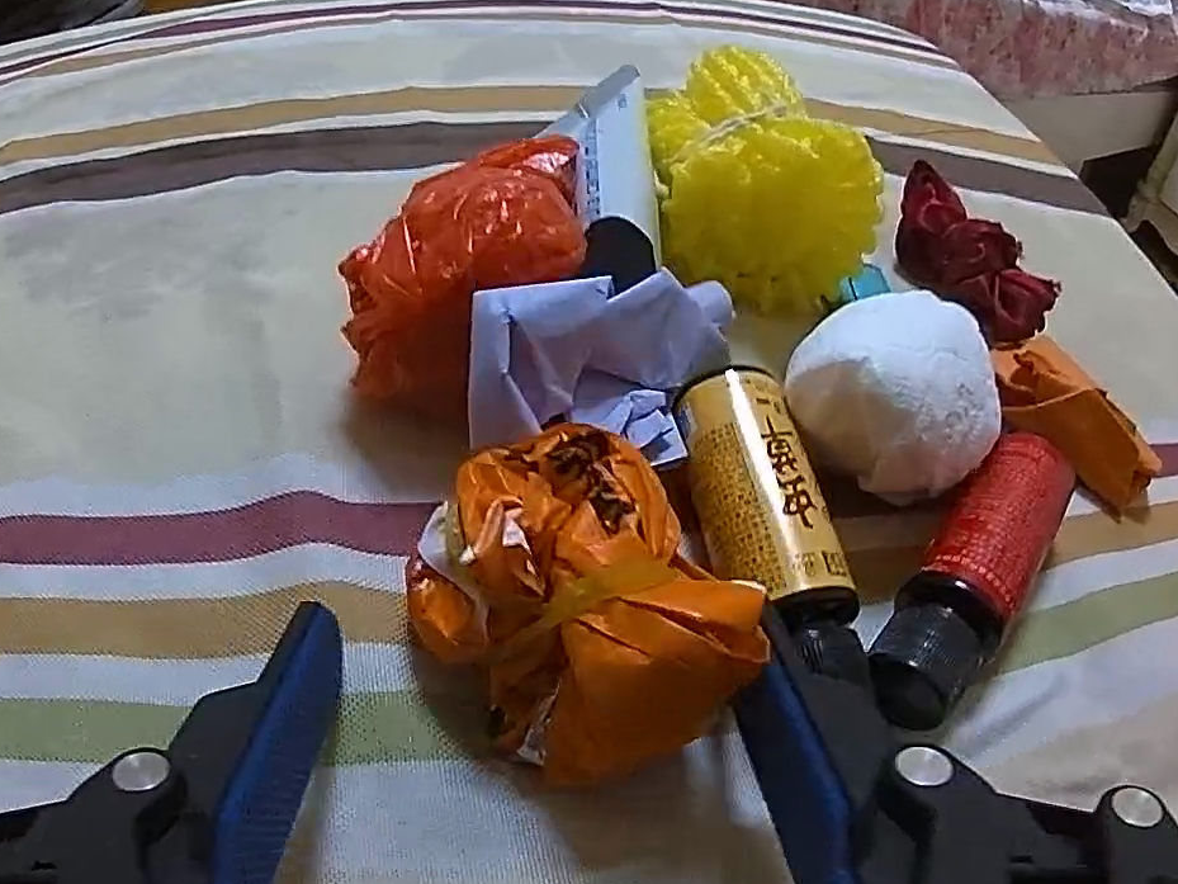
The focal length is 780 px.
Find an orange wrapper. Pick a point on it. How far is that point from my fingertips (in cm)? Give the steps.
Where the fingertips would meet: at (528, 626), depth ≈ 13.1 cm
Orange wrapper: at (550, 575), depth ≈ 10.4 cm
Ahead = object depth - fingertip depth = 10.4 - 13.1 = -2.7 cm
Right of the fingertips ≈ 0.3 cm
Down from the fingertips ≈ -1.4 cm
Distance = √(ahead² + right² + down²) = √((-2.7)² + 0.3² + (-1.4)²) = 3.1 cm
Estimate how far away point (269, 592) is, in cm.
13.3
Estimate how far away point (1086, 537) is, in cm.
15.2
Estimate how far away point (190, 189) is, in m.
0.218
